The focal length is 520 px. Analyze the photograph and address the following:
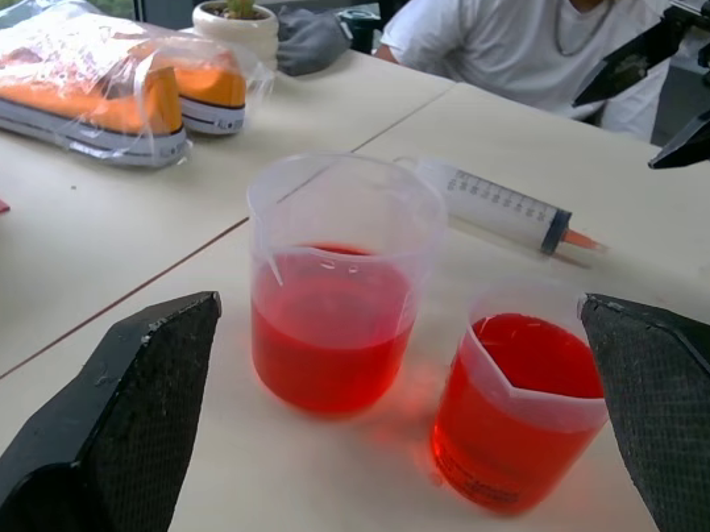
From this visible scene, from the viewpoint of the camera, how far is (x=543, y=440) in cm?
20.0

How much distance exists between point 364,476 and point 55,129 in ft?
1.187

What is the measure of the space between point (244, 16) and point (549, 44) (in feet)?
2.128

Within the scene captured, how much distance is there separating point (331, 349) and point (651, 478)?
0.166 m

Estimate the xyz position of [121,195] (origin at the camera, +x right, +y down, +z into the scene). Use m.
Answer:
(-0.176, -0.053, 0.390)

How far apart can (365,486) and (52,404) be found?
19.6 cm

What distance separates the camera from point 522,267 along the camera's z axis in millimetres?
392

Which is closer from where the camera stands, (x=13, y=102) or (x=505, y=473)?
(x=505, y=473)

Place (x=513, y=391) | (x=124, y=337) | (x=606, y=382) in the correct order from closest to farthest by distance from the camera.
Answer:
(x=124, y=337), (x=606, y=382), (x=513, y=391)

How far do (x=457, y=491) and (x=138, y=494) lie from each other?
201mm

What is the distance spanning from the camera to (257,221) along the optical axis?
0.233m

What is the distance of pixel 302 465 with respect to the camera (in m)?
0.238

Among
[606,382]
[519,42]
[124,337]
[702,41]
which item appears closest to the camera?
[124,337]

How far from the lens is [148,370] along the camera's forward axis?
69 mm

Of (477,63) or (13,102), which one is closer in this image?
(13,102)

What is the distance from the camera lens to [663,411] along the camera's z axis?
0.075m

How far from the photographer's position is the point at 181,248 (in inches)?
13.83

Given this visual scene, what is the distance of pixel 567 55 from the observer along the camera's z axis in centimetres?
98.7

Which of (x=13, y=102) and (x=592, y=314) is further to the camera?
(x=13, y=102)

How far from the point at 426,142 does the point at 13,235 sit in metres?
0.384

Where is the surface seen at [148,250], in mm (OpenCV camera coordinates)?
(-137, -10, 343)

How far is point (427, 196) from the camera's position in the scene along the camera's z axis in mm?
268

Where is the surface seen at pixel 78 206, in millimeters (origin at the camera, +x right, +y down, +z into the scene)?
(-200, -43, 371)
